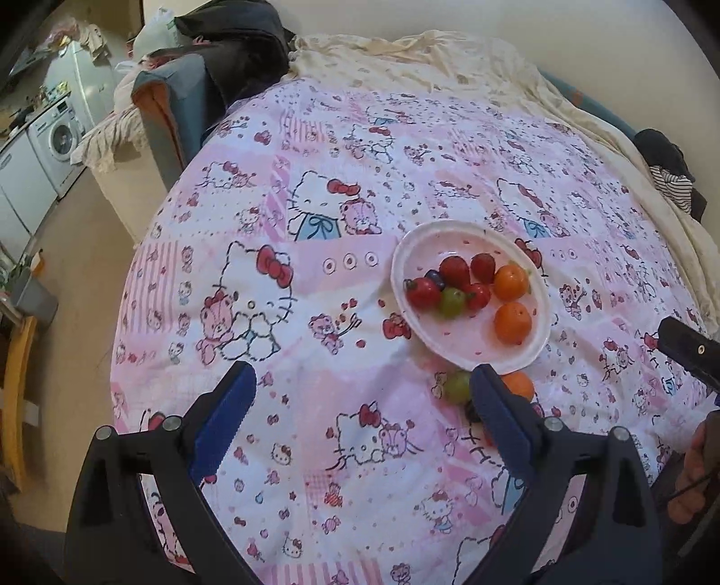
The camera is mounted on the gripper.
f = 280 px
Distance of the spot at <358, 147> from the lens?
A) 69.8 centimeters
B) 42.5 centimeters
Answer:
B)
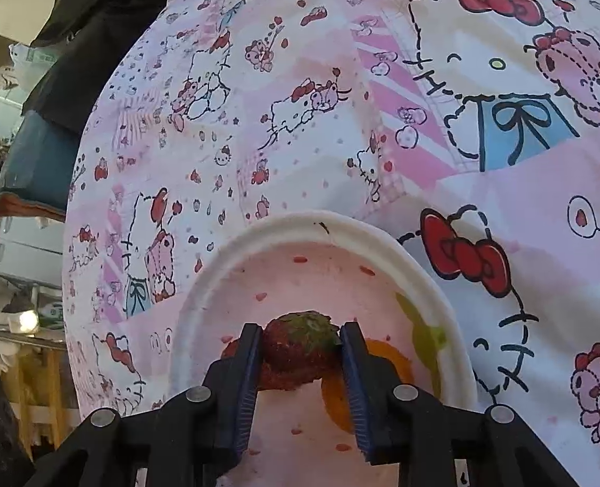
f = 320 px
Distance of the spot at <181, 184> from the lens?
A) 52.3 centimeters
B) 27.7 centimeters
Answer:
B)
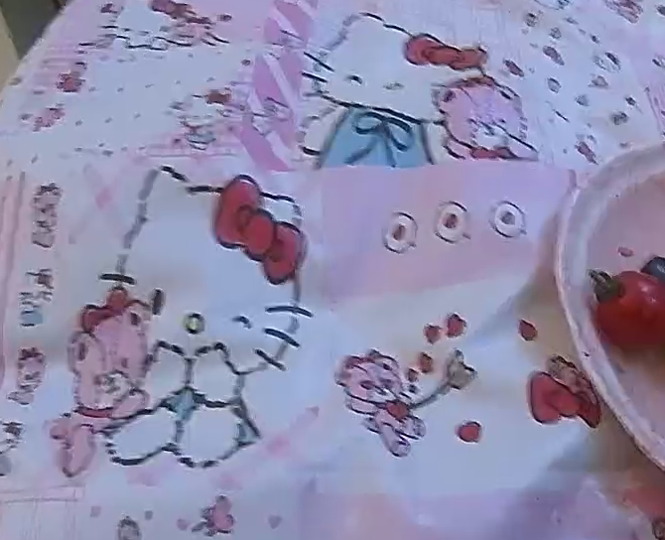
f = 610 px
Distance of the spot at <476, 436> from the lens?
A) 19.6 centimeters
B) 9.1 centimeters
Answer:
A)
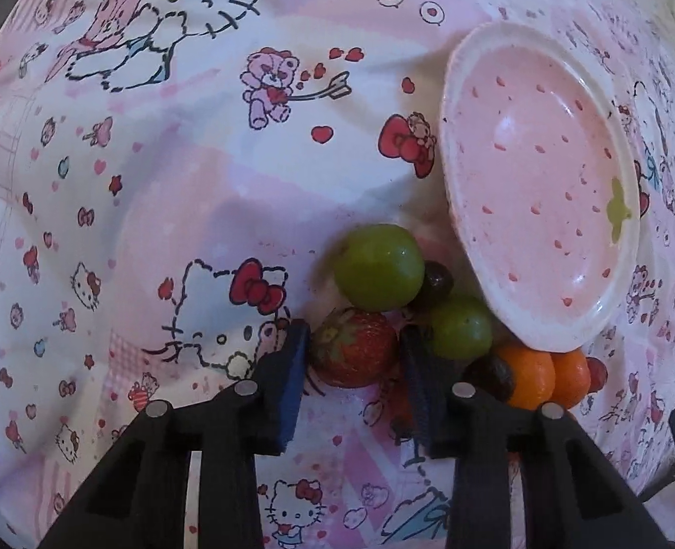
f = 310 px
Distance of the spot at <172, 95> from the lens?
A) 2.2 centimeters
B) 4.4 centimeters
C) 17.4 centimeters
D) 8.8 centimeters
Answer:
D)
